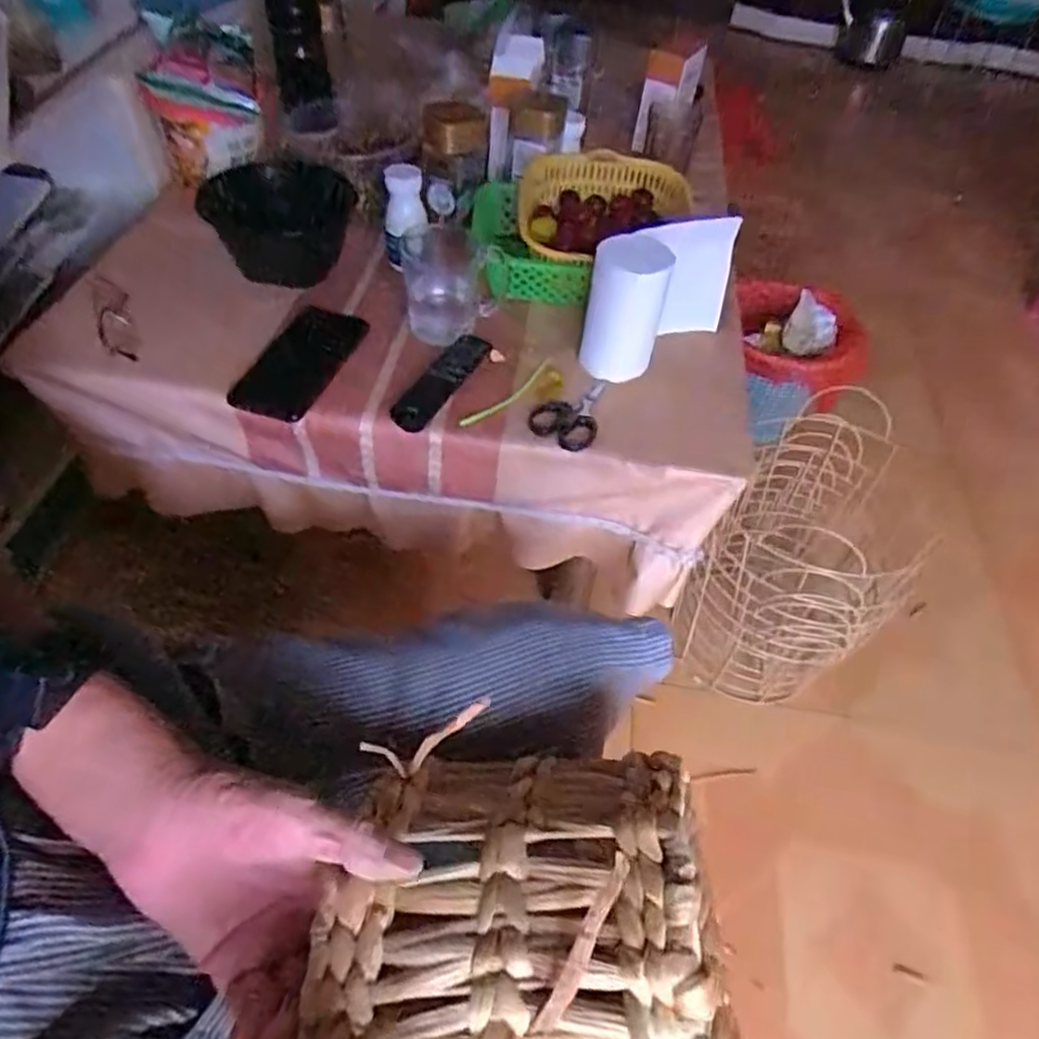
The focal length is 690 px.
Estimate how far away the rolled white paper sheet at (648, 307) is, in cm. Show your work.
Edges: (643, 228), (642, 375)
True span parallel to the image plane ≈ 15.3 cm
Span in pixels = √((643 - 642)² + (375 - 228)²) = 147 px
Depth = focal length · true span / span in pixels = 690 · 15.3 / 147 = 71.8 cm
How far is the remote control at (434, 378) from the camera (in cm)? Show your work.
Edges: (479, 337), (398, 427)
True span parallel to the image plane ≈ 12.0 cm
Span in pixels = √((479 - 398)² + (427 - 337)²) = 121 px
Depth = focal length · true span / span in pixels = 690 · 12.0 / 121 = 68.4 cm
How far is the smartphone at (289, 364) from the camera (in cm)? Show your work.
Edges: (342, 313), (257, 415)
True span parallel to the image plane ≈ 13.3 cm
Span in pixels = √((342 - 257)² + (415 - 313)²) = 133 px
Depth = focal length · true span / span in pixels = 690 · 13.3 / 133 = 69.0 cm
